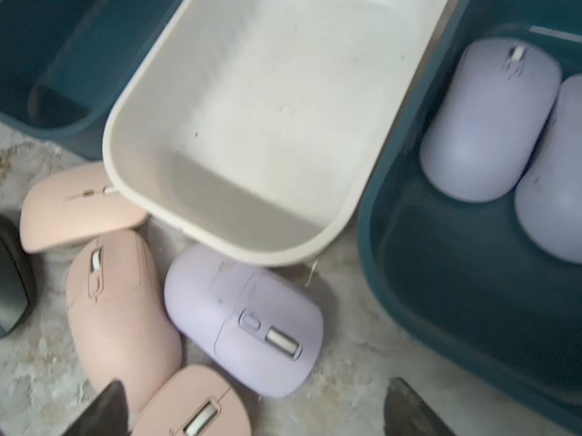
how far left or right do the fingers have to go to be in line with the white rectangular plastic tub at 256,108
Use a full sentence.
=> Centering the tool tip on the white rectangular plastic tub at 256,108 calls for a sideways translation of 0.3 cm left.
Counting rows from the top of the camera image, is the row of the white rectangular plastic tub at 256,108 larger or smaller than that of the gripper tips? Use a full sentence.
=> The row number is smaller for the white rectangular plastic tub at 256,108.
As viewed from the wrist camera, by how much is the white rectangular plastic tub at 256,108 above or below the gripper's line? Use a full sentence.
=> In the gripper frame, the vertical correction needed to align with the white rectangular plastic tub at 256,108 is 2.4 cm up.
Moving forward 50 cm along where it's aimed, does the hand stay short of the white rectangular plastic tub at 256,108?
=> No.
